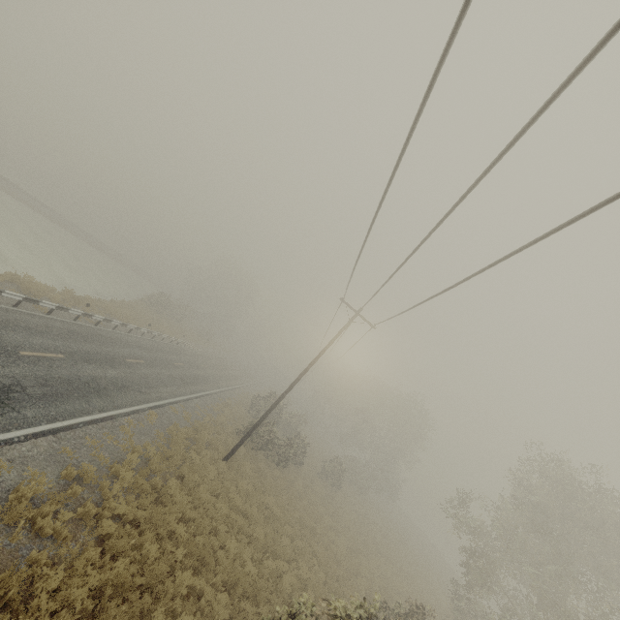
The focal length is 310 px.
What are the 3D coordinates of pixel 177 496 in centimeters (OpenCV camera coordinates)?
(-505, 712, 1184)

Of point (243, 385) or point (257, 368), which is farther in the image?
point (257, 368)

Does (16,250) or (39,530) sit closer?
(39,530)

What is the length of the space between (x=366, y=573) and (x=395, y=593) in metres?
3.86

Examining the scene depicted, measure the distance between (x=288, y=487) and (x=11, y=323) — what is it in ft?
61.1

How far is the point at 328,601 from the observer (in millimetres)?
9133

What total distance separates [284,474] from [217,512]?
10.7m

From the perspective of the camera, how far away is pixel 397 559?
26.9 metres

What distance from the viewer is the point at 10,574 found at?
5914 millimetres

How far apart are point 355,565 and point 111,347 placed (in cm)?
2000

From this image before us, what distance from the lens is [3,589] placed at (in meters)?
5.71

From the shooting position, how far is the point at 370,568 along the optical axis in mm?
19641

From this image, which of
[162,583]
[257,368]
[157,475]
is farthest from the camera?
[257,368]

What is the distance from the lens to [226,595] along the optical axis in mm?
9477

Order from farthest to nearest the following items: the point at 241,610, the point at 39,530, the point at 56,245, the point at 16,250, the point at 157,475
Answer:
the point at 56,245 → the point at 16,250 → the point at 157,475 → the point at 241,610 → the point at 39,530

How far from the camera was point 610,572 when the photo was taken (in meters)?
15.6

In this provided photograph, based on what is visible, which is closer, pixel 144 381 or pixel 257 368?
pixel 144 381

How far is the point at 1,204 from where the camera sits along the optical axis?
107 ft

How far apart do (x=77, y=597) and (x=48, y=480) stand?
328 centimetres

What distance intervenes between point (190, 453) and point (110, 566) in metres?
7.28
